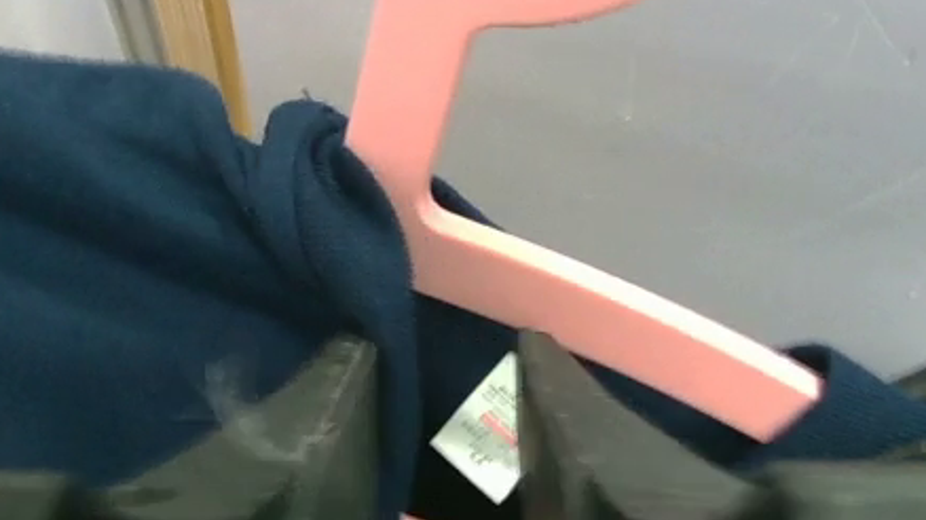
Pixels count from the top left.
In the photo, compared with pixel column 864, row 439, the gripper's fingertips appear higher.
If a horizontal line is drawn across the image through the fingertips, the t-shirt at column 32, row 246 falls above it.
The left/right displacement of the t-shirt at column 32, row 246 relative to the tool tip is 77 mm to the left.
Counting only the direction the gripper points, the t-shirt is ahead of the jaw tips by 15 mm.
